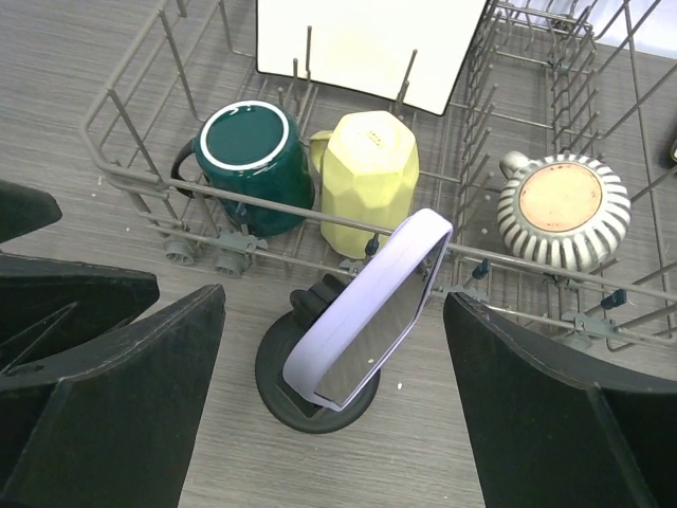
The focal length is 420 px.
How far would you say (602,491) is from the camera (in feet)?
0.213

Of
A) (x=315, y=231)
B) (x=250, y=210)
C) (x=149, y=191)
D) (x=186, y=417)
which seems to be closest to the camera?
(x=186, y=417)

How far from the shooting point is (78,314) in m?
0.143

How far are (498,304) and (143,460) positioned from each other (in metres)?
0.381

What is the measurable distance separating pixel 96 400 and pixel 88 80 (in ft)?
1.708

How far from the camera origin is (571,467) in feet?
0.226

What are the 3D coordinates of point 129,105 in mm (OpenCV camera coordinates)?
(-238, -168, 465)

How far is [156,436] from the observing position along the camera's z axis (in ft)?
0.322

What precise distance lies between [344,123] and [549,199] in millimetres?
172

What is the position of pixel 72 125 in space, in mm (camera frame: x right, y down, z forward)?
(-293, -140, 449)

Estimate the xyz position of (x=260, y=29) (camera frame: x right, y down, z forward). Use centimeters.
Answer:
(-8.0, -22.7, 41.6)

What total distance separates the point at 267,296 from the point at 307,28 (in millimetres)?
257

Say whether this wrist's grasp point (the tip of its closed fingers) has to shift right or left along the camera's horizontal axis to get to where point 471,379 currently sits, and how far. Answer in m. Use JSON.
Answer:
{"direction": "right", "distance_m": 0.041}

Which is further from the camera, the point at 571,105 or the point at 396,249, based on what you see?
the point at 571,105

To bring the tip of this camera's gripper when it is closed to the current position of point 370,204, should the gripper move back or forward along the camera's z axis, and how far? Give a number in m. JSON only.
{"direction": "forward", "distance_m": 0.152}

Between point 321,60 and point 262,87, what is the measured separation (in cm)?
8.9

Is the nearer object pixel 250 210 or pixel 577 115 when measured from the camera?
pixel 250 210

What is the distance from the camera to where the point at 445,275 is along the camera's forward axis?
420 millimetres

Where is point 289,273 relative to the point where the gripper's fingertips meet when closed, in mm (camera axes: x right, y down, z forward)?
(-47, 2, 258)

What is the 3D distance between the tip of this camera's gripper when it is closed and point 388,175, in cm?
16.0

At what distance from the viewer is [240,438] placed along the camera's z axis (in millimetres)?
348

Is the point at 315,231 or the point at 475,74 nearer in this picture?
the point at 315,231

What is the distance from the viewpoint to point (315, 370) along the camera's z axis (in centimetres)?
11.8

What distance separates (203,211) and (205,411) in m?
0.177

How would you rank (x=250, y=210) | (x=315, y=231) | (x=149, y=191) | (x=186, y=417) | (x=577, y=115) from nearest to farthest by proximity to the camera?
1. (x=186, y=417)
2. (x=149, y=191)
3. (x=250, y=210)
4. (x=315, y=231)
5. (x=577, y=115)

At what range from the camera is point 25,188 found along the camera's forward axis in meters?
0.194

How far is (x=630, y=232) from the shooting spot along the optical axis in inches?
18.12
